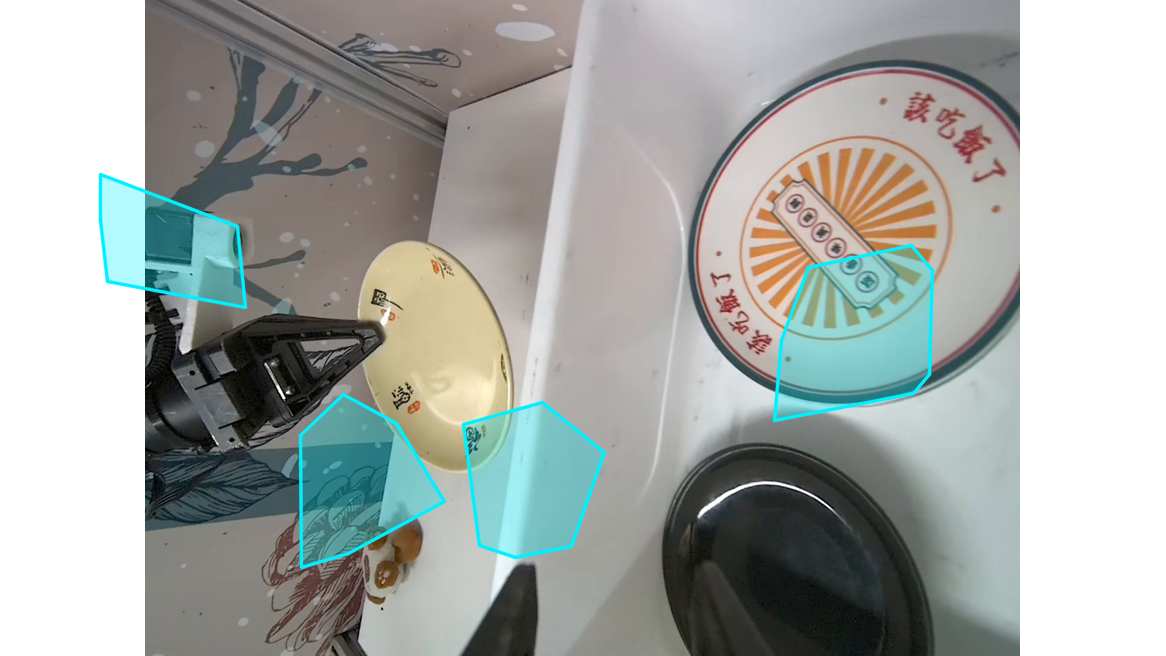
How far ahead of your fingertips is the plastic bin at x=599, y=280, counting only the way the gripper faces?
0.181 m
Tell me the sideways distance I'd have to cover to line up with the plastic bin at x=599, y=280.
0.005 m to the left
